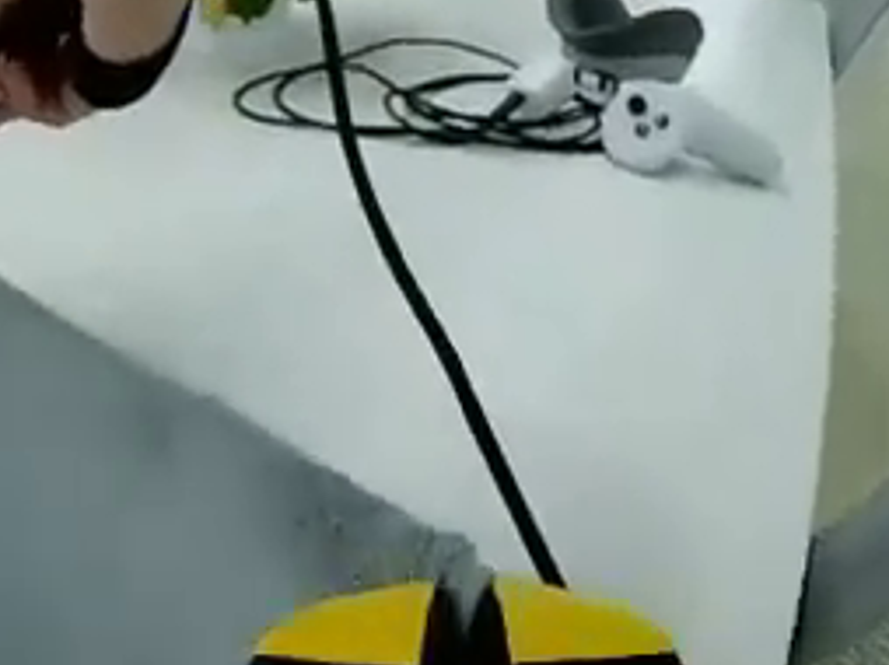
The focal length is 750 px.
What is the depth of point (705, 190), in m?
0.516
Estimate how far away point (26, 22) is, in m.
0.207
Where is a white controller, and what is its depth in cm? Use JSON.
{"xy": [663, 127], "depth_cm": 52.3}
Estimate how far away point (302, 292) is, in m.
0.358
